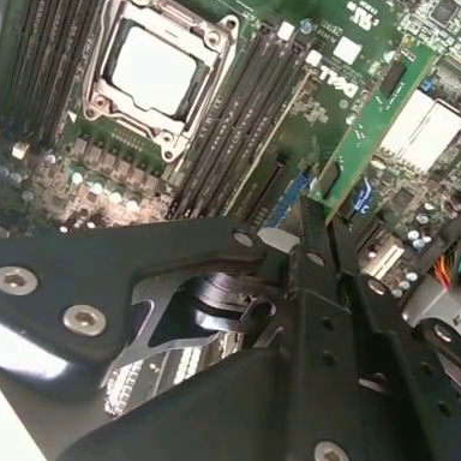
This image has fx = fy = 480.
Keeping the CPU socket where it is, which way must the green strip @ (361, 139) be moved to reach it, right or left? left
Given the green strip, is the CPU socket down or up from it in the picture? up
Assess: is the CPU socket narrow enough for a finger spread of 6 in? Write 1 for yes and 0 for no. 1
